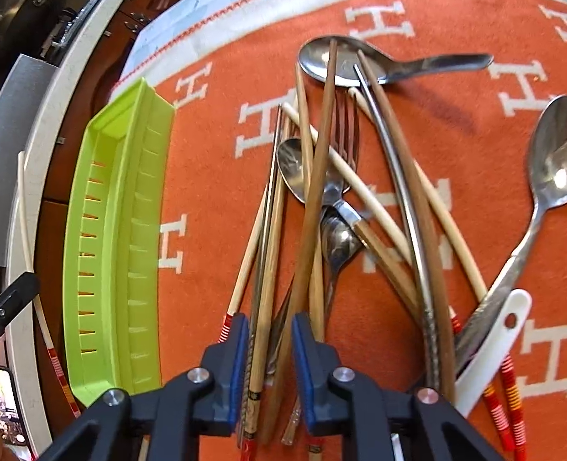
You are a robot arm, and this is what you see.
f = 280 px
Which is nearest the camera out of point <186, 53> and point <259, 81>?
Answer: point <259, 81>
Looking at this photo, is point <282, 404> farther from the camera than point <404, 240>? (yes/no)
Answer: yes
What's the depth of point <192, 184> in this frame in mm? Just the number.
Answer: 204
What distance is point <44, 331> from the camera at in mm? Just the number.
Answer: 157
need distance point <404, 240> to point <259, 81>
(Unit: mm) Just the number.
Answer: 154
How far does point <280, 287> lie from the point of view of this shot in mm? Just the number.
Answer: 155
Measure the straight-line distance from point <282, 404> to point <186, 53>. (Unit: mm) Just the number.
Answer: 334
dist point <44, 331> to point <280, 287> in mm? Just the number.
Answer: 203
